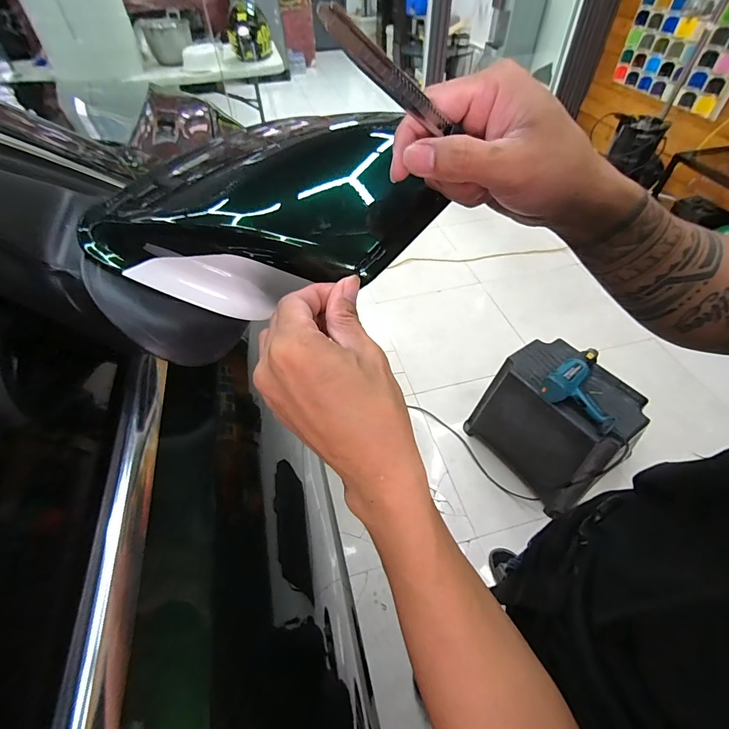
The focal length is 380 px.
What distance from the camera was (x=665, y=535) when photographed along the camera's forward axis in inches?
10.50

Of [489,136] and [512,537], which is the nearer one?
[489,136]

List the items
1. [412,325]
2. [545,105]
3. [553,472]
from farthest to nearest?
[412,325], [553,472], [545,105]

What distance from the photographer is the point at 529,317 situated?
179.9 cm

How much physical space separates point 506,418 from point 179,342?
1.178 meters

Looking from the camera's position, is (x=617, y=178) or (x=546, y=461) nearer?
(x=617, y=178)

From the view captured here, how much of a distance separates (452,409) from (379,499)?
1.414 metres

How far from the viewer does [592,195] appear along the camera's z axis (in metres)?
0.212

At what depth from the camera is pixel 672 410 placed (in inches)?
58.08

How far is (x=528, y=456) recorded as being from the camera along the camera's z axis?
1.251 metres

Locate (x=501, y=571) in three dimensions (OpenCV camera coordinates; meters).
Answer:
(0.414, 0.626, 1.138)

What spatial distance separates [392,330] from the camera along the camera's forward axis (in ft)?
5.791

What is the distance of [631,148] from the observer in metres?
1.856

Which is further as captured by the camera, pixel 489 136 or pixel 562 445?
pixel 562 445

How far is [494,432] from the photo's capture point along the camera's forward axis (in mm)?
1331

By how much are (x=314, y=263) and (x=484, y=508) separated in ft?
4.106

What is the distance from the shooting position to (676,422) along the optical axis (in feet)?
4.771

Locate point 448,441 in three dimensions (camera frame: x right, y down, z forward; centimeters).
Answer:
(31.9, 29.5, 143.8)

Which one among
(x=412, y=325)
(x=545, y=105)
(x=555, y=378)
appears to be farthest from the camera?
(x=412, y=325)

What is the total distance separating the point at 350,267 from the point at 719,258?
0.257m

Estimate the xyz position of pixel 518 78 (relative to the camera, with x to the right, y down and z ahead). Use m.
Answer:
(0.076, -0.140, 0.186)

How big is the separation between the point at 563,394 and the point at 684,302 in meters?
0.852

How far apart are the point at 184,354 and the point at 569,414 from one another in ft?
3.449
